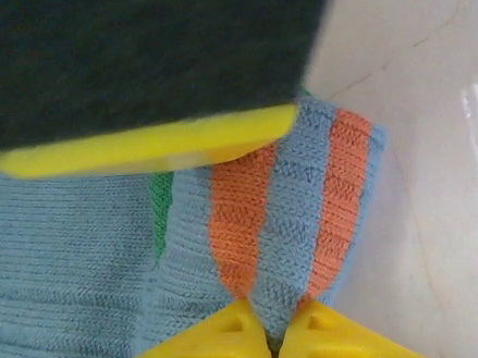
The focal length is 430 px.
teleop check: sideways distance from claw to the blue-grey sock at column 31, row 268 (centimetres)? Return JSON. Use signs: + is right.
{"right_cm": -7.1}

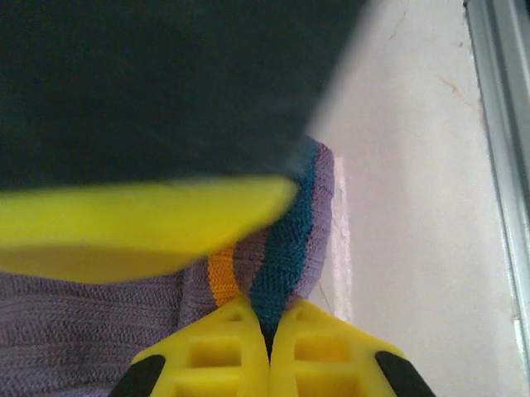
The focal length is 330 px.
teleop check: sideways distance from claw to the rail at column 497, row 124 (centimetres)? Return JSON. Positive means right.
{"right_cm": 11.2}

